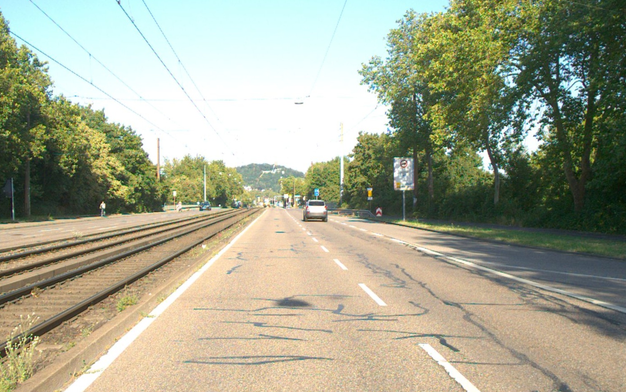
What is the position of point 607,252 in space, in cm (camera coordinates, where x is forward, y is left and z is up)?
(2386, -959, -175)

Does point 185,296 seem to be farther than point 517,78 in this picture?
No

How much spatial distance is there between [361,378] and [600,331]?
400 centimetres

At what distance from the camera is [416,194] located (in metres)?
69.6

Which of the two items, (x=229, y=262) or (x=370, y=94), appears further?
(x=370, y=94)

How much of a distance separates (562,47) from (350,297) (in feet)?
97.3

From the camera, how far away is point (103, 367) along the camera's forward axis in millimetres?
6744

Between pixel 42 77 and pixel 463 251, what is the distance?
54452 mm

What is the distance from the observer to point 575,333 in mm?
8838

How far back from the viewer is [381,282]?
47.1 feet

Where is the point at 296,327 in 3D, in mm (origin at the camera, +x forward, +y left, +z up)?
(9118, 207, -1576)

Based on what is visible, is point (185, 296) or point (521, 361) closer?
point (521, 361)

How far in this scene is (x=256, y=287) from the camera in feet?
43.4

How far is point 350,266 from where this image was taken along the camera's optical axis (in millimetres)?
17926

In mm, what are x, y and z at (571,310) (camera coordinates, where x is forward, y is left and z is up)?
(10679, -3768, -1593)

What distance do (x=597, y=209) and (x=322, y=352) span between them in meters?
34.3

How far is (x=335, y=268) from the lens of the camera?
17.3 m

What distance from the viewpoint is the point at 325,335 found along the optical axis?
853 cm

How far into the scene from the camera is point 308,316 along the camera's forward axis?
10.00 meters

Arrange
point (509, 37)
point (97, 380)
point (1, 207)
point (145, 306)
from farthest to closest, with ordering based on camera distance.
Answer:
point (1, 207), point (509, 37), point (145, 306), point (97, 380)

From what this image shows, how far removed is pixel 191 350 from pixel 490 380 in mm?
3050

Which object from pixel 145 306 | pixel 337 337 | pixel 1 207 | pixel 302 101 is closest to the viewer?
pixel 337 337

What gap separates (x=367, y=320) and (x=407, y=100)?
2254 inches
